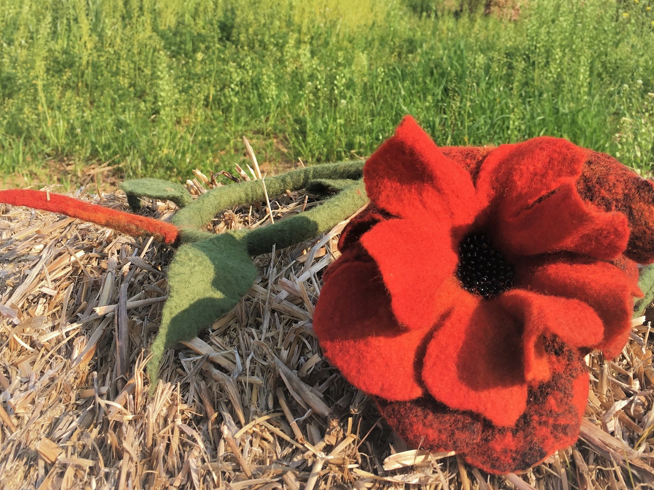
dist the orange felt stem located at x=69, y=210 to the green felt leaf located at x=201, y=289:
84 mm
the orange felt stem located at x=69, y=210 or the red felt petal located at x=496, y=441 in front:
the red felt petal
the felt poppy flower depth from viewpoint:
347 mm
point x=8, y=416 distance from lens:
363 mm
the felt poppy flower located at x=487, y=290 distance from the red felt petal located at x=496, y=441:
74 mm
